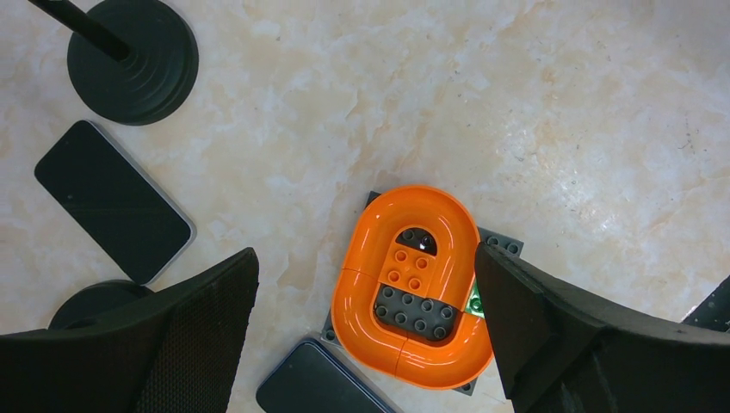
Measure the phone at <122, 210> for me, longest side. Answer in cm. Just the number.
14.7
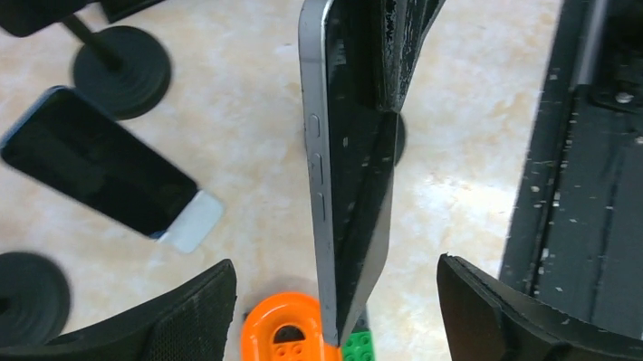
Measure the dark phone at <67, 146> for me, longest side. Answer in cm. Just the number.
14.2
